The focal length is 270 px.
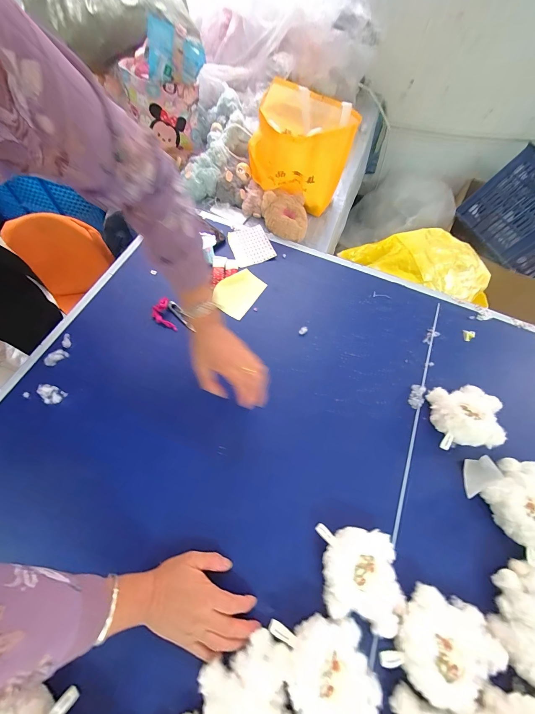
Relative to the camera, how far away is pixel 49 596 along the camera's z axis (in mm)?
276

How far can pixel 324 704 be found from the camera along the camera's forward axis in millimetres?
329

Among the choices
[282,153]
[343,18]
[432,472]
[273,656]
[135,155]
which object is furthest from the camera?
[343,18]

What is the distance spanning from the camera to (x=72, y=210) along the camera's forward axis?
0.893 metres

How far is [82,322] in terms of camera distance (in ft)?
1.971

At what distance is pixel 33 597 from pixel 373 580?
1.342 ft

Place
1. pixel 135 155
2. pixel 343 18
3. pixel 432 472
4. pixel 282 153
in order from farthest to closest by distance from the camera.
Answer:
pixel 343 18 → pixel 282 153 → pixel 432 472 → pixel 135 155

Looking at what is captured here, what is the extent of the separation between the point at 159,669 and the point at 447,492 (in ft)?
1.710

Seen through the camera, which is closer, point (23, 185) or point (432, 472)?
point (432, 472)

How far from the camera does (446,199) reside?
1.153 meters

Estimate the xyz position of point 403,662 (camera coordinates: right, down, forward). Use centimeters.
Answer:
(17.9, 40.1, 36.0)

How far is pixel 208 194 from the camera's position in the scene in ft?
2.530

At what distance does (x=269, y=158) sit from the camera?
0.688 meters

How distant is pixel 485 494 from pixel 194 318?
0.562 metres

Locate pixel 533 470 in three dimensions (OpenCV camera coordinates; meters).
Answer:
(0.459, 0.196, 0.472)

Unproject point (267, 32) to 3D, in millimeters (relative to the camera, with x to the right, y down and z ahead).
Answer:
(-1, -828, 699)

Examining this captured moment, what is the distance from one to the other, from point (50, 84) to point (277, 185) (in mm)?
605

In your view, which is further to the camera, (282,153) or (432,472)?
(282,153)

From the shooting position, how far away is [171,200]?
0.359 metres

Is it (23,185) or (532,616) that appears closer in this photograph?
(532,616)

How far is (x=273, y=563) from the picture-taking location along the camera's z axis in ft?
1.399

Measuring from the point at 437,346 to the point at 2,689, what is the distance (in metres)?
0.779

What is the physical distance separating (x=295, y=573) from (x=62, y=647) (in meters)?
0.291
